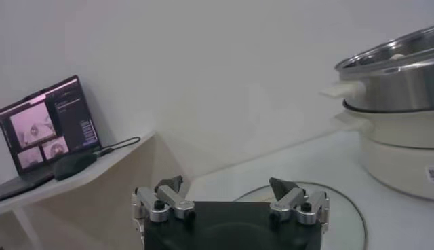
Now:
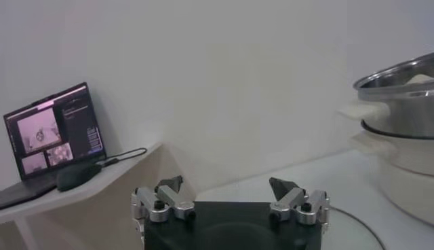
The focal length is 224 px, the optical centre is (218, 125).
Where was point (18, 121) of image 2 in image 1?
[11, 117]
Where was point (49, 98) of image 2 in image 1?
[41, 92]
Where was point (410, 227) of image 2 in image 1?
[387, 197]
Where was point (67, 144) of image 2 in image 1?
[62, 137]
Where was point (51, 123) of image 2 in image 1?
[44, 118]
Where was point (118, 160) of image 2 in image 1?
[113, 149]
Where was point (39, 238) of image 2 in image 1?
[40, 230]
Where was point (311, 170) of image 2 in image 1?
[300, 152]
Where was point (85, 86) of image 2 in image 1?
[76, 79]
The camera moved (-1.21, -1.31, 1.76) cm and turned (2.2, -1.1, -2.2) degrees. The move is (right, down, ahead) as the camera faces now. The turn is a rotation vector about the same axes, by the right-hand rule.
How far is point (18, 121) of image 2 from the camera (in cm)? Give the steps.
Match in image 1: (11, 117)
Lens distortion: small
Corrected for the turn = (11, 117) rotated by (-2.2, 1.1, 2.2) degrees = (19, 118)
Shift in y = 118 - 121 = -3 px, too small to triangulate
Depth ≈ 77.5 cm
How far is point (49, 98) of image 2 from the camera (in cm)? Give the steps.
Match in image 1: (41, 92)
Lens distortion: small
Corrected for the turn = (41, 92) rotated by (-2.2, 1.1, 2.2) degrees = (50, 95)
Shift in y = 95 - 98 = -3 px, too small to triangulate
Depth ≈ 74.6 cm
